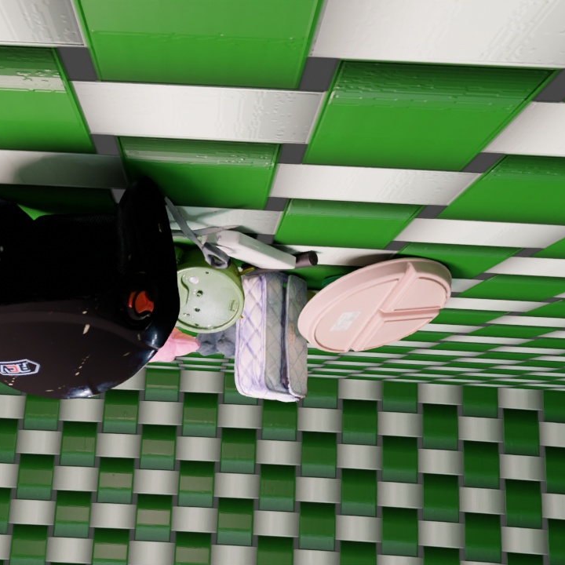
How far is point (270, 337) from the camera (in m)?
1.07
